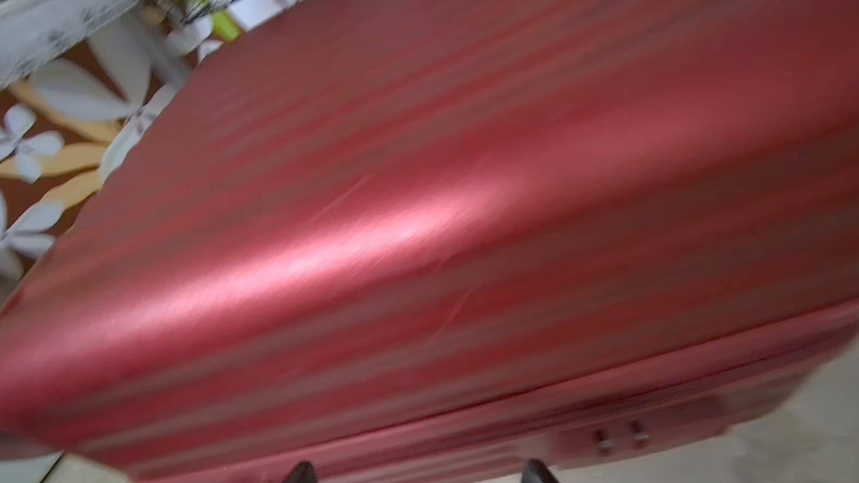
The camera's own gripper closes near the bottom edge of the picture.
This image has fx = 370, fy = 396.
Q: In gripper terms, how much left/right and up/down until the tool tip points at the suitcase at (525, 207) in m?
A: Right: 0.031 metres; up: 0.056 metres
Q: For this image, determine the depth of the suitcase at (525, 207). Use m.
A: Roughly 0.106 metres
